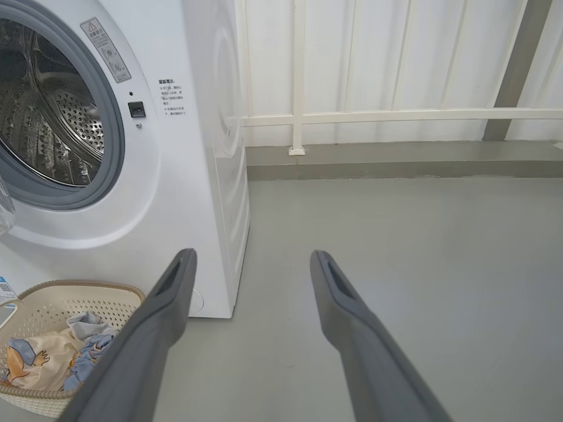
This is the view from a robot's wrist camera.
**Question:** How much is the distance from the point at 396,221 to the point at 558,142, in mm?
**Answer:** 918 mm

**Question:** Need depth of the point at 558,142 from the camera. Report lengths in mm.
**Answer:** 1296 mm

**Question:** distance the point at 120,33 and the point at 417,330
Report lengths in mm.
**Answer:** 712 mm

**Question:** what depth is the point at 120,33 at
Report lengths in mm.
**Answer:** 331 mm

**Question:** Which is nearer to us in this shot, the point at 396,221 or the point at 73,248?
**Answer:** The point at 73,248

**Question:** Guess how far the point at 417,330 is from the lens. Report lengths in mm.
**Answer:** 611 mm

**Question:** Can you measure the point at 52,99 to the point at 73,248, in mm?
**Answer:** 399 mm

**Question:** For this image, determine the depth of the point at 170,14. Report lengths in mm.
**Answer:** 317 mm

